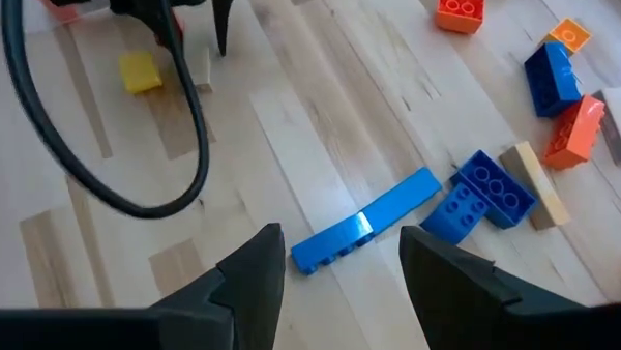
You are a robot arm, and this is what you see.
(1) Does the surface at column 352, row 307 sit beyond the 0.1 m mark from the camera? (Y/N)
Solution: Y
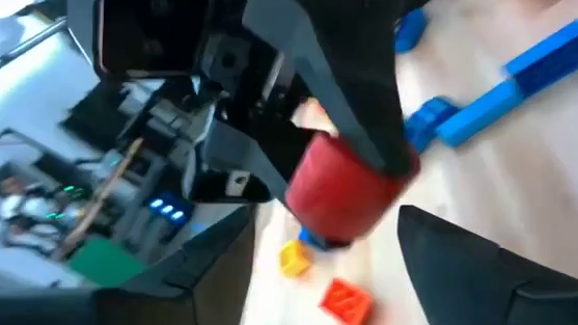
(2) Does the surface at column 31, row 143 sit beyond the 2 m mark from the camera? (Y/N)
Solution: Y
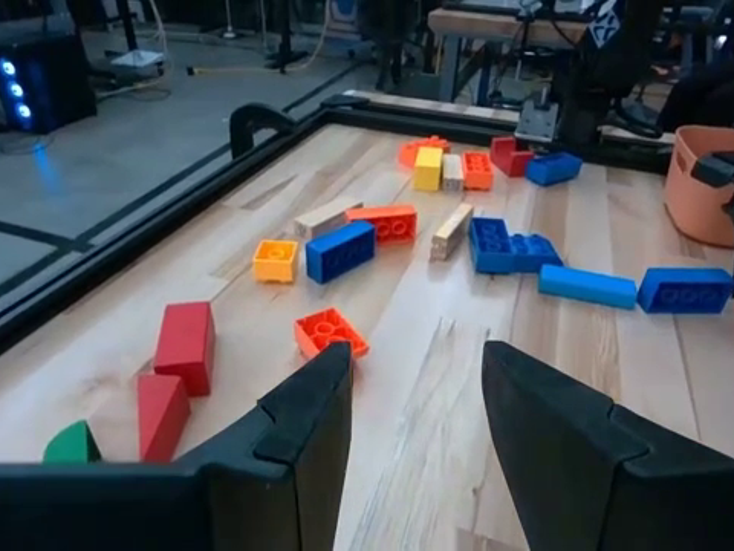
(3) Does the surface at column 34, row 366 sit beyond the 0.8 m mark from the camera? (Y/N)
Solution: N
